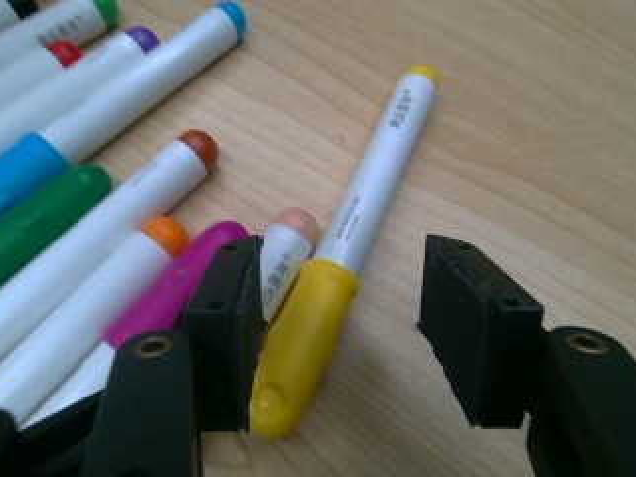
What depth does the camera see the yellow-capped marker at [301, 344] at? Answer in cm. Number only.
Answer: 11.1
What depth does the camera see the surface at [330, 243] at? Answer in cm. Number only.
Answer: 12.7
What depth does the camera see the surface at [410, 283] at? Answer in cm. Number only.
Answer: 13.7
What depth does the camera see the surface at [587, 159] at? Answer in cm. Number only.
Answer: 16.3
What depth does the camera see the surface at [322, 342] at? Answer in cm. Number only.
Answer: 11.4
What depth does the camera see the surface at [108, 148] at? Answer in cm. Number only.
Answer: 14.9
How far back from the lens is the surface at [563, 134]? Answer in cm. Number only.
Answer: 16.8
